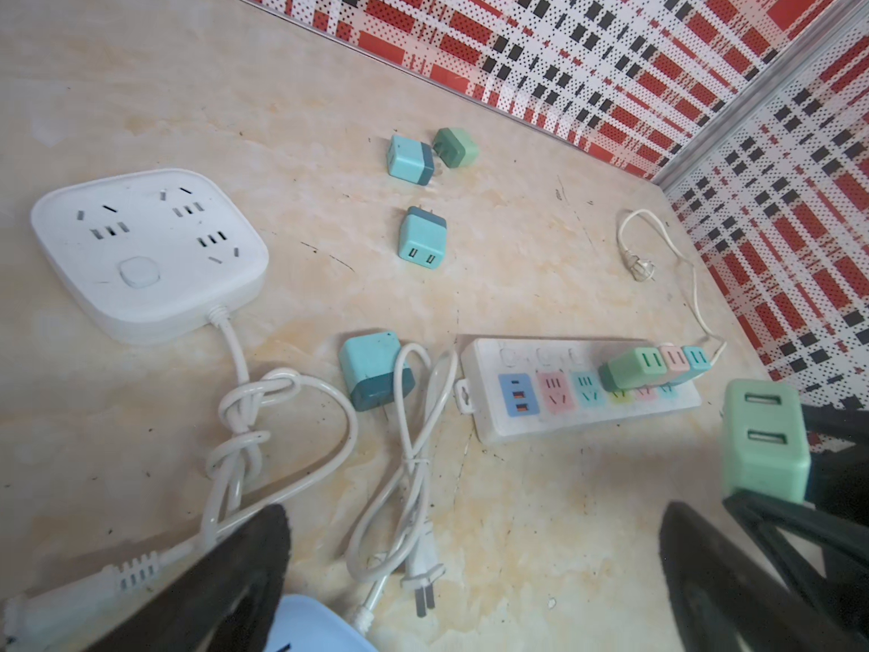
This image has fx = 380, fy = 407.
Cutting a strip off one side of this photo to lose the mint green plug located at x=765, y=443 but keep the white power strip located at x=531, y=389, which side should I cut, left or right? right
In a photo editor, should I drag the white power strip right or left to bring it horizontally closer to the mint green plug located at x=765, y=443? right
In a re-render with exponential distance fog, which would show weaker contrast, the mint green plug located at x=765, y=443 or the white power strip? the white power strip
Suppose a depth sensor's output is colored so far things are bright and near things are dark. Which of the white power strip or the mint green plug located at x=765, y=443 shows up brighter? the white power strip
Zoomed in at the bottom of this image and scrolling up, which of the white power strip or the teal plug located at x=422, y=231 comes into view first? the white power strip
